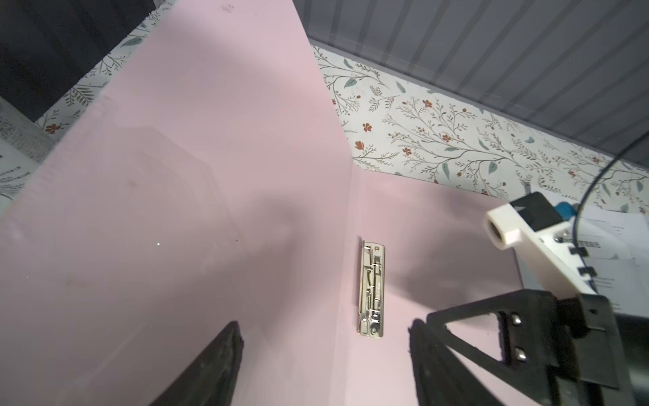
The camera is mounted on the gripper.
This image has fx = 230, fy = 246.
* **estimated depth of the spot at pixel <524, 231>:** 0.19 meters
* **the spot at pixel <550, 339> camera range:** 0.15 meters
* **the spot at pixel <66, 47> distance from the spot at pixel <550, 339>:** 0.61 meters
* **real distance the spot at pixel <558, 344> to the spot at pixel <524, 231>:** 0.08 meters
